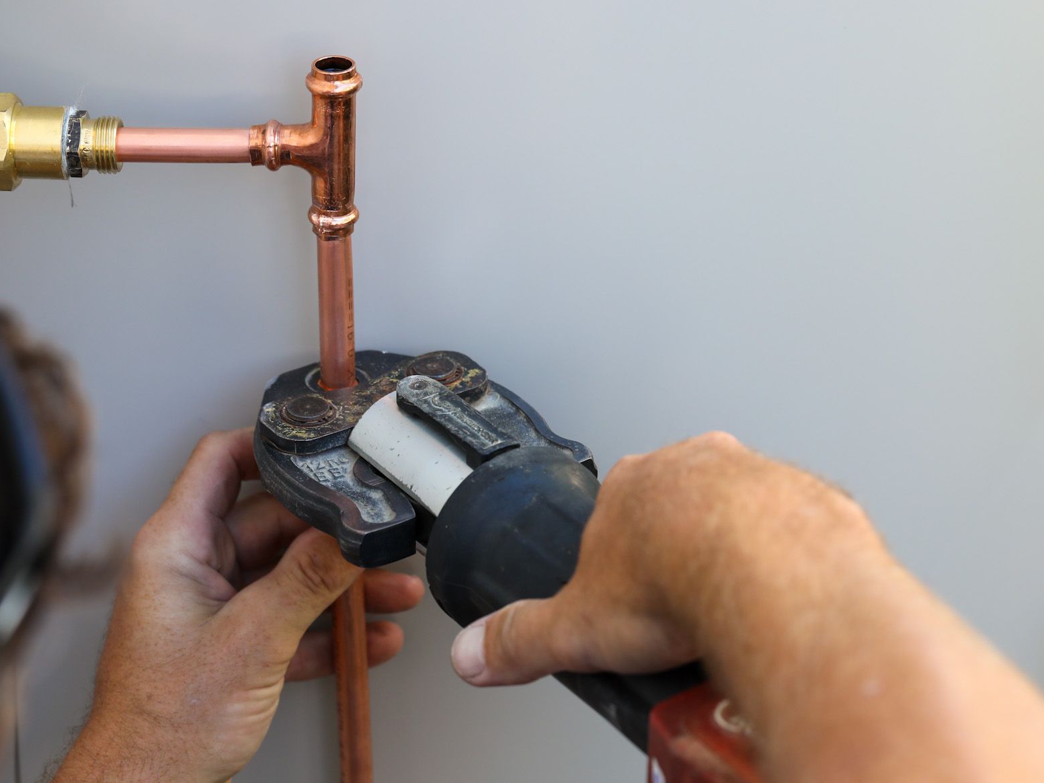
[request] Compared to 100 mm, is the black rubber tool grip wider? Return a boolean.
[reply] false
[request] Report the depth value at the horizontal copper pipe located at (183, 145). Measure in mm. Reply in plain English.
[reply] Around 690 mm.
